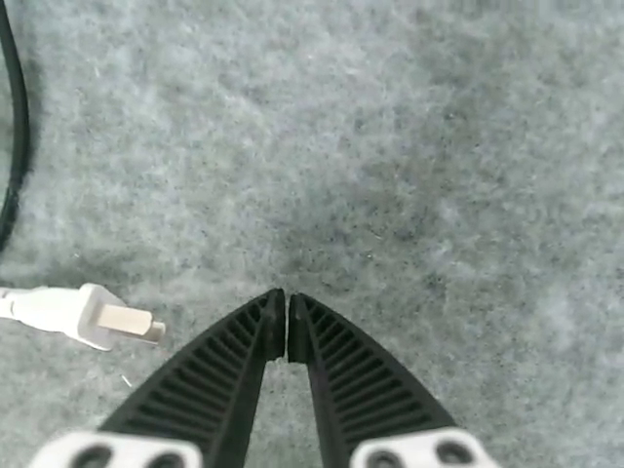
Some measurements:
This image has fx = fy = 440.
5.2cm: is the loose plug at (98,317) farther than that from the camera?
yes

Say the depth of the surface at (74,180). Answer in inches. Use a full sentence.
The camera sees the surface at (74,180) at a depth of 5.2in.

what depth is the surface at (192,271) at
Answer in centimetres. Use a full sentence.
The camera sees the surface at (192,271) at a depth of 13.5cm.

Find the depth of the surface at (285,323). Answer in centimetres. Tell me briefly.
The surface at (285,323) is at a depth of 12.5cm.

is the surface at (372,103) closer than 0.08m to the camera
no

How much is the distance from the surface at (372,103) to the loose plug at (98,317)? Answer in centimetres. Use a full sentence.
The actual distance between the surface at (372,103) and the loose plug at (98,317) is close to 9.9cm.

